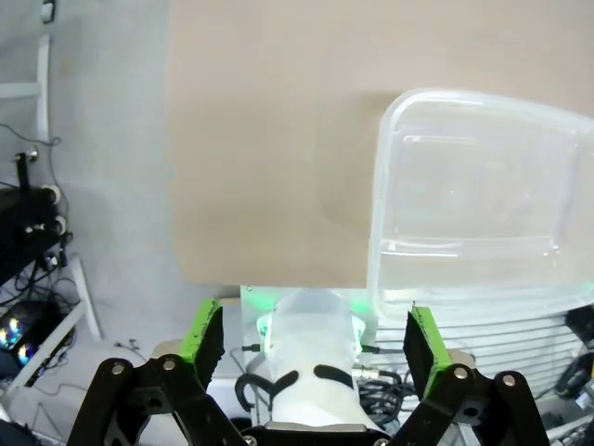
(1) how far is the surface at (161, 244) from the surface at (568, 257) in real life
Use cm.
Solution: approx. 137.5cm
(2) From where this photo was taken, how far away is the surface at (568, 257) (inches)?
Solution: approx. 15.0in
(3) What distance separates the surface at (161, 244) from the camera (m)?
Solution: approx. 1.348m
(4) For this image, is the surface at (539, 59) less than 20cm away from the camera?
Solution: no
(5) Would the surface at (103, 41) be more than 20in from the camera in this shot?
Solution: yes
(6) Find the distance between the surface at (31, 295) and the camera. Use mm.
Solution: approx. 1387mm
